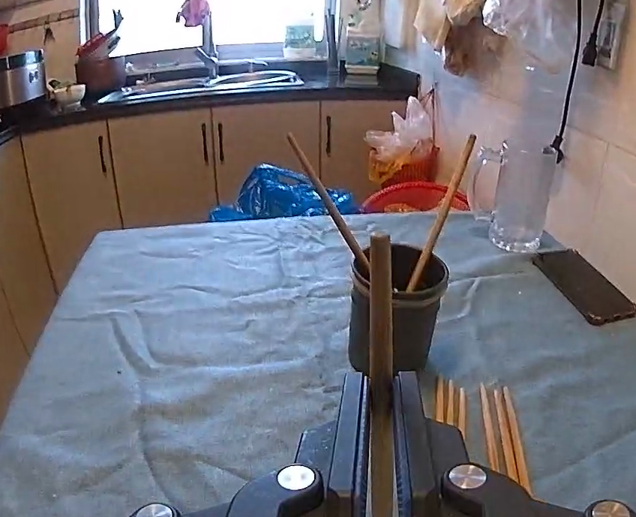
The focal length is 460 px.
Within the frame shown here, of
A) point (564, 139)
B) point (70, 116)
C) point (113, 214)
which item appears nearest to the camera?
point (564, 139)

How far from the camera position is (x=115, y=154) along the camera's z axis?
1457 mm

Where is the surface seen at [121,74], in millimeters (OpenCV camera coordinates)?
(-844, -757, 1699)

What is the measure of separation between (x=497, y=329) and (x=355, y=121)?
47.69 inches

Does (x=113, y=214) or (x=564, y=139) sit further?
(x=113, y=214)

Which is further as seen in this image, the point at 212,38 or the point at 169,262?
the point at 212,38

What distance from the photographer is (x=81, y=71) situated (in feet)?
5.169

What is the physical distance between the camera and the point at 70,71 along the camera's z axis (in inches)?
68.42

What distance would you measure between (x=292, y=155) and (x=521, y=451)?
1369 mm

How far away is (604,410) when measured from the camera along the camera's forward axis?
34.6 cm

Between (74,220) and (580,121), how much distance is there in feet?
5.277

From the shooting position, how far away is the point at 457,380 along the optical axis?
0.400m

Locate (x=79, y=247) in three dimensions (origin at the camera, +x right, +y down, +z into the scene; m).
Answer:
(-0.912, -0.042, 1.591)

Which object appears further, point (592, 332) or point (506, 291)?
point (506, 291)

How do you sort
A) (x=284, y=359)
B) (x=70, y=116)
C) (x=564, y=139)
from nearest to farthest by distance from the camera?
(x=284, y=359) → (x=564, y=139) → (x=70, y=116)

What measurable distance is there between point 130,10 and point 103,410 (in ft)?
6.585

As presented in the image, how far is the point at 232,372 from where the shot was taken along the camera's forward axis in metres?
0.410

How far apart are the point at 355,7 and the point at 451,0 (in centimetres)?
92.2

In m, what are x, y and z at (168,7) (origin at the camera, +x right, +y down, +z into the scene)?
(-0.712, -1.124, 1.792)

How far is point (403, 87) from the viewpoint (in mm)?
1525

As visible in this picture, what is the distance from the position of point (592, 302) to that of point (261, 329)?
0.392 m

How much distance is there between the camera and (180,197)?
1568mm

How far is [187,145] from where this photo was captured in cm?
148.8
